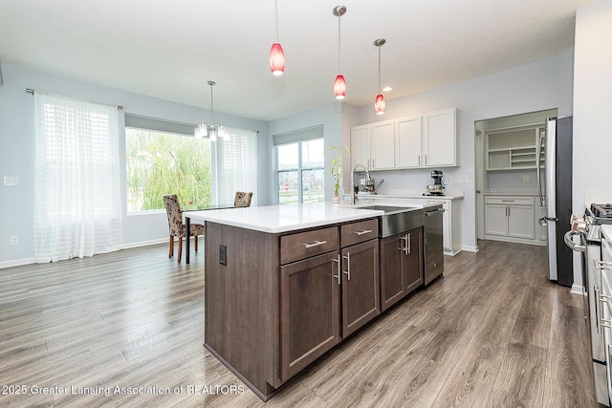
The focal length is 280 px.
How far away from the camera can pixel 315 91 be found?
4.88 m

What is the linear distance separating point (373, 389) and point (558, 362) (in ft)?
3.75

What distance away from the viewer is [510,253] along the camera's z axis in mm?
4234

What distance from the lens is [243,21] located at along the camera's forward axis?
2785mm

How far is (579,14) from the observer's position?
8.80 ft

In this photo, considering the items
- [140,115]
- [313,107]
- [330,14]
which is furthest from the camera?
[313,107]

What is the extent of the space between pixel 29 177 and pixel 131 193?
1.33 m

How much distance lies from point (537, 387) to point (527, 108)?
3880 millimetres

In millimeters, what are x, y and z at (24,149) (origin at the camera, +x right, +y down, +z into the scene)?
(-3893, -753, 3891)

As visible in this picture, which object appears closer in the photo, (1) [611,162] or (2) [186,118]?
(1) [611,162]

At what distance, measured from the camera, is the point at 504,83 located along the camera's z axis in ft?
13.5

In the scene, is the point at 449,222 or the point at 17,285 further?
the point at 449,222

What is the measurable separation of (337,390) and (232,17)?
3165 millimetres

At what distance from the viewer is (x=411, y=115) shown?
5.02 m

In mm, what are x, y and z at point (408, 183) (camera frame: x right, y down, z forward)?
(1905, -372, 5215)

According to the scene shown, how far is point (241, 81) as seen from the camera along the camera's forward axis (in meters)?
4.38

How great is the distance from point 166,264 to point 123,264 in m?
0.58

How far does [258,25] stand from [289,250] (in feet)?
8.35

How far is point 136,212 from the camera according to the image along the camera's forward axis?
506 centimetres

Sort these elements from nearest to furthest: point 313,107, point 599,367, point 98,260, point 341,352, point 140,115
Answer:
point 599,367, point 341,352, point 98,260, point 140,115, point 313,107

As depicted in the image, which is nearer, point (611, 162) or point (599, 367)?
point (599, 367)

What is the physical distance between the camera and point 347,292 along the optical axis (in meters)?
1.78

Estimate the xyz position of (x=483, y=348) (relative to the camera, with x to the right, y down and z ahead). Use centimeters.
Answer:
(114, 93, 182)
